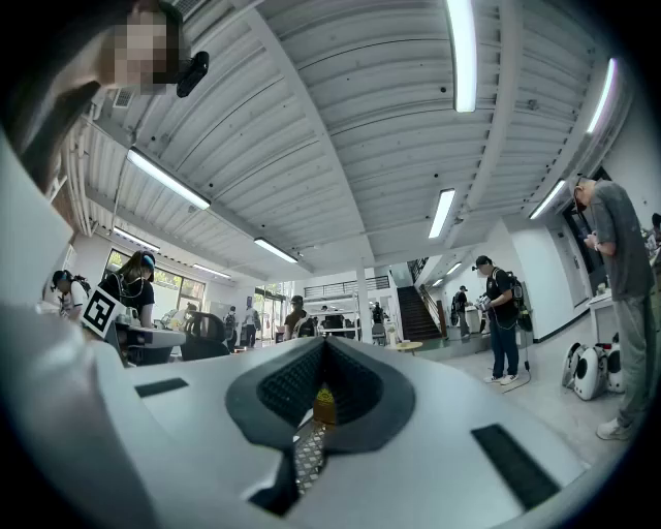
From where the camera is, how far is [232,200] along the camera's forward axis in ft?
7.00

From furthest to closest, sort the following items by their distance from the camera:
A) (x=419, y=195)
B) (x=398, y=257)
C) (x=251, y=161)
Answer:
(x=398, y=257) > (x=419, y=195) > (x=251, y=161)

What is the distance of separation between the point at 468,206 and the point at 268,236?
3.83 m

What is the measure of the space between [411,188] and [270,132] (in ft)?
6.59

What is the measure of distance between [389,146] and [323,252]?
8.960 ft

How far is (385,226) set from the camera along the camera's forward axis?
9.296ft

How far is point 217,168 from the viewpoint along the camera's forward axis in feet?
5.20

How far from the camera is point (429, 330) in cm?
448.5

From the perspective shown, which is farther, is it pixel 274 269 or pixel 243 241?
pixel 274 269

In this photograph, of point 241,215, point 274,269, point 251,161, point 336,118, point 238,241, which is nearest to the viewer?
point 336,118

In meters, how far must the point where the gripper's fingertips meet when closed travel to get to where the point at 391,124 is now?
1.98

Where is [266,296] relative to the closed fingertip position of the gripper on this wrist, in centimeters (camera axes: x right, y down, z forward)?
(-201.8, 109.1, 476.8)

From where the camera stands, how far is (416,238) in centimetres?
330.0

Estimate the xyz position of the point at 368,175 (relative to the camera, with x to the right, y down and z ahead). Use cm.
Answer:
(52.5, -114.1, 187.7)

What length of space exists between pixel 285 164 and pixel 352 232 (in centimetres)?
177.8

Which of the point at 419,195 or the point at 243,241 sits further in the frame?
the point at 243,241

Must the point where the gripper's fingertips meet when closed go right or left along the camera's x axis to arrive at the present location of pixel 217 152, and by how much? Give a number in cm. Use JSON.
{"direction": "left", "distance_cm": 130.1}

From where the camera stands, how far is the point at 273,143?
55.65 inches

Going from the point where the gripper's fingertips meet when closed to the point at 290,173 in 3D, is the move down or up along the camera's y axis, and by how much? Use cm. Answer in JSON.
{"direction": "up", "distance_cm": 118.1}

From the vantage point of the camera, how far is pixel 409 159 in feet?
5.30

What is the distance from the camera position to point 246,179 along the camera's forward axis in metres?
1.82

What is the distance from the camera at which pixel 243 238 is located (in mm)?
3065

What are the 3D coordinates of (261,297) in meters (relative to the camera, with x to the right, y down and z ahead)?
(-2.223, 1.194, 4.903)

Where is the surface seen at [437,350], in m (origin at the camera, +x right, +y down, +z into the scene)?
(2.485, 2.044, 2.846)

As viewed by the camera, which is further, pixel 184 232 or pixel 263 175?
pixel 184 232

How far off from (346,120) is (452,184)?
6.060ft

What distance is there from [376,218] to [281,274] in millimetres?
3453
